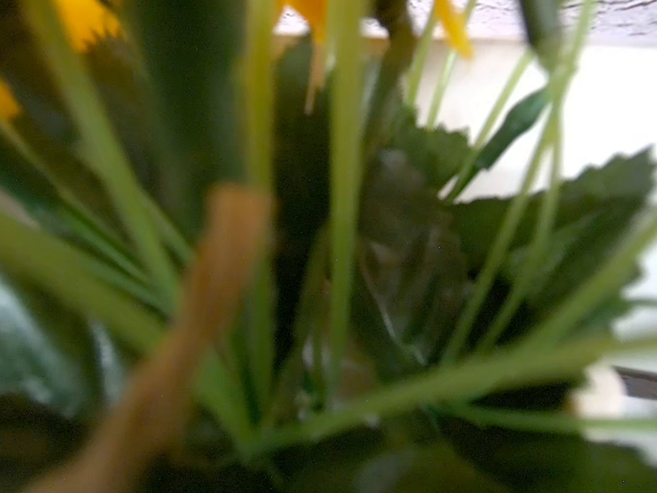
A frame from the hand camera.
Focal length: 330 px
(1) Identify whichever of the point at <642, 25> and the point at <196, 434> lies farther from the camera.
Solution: the point at <642, 25>
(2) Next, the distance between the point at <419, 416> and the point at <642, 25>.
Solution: 33.5 cm
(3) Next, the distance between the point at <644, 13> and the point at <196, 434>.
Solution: 38.2 cm
